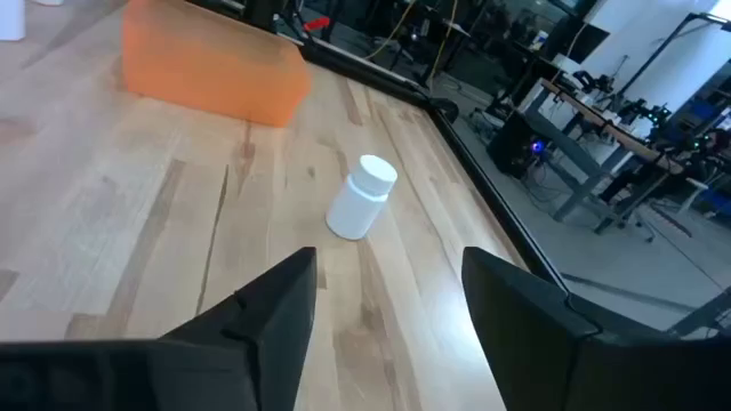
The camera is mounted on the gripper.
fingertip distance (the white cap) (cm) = 20
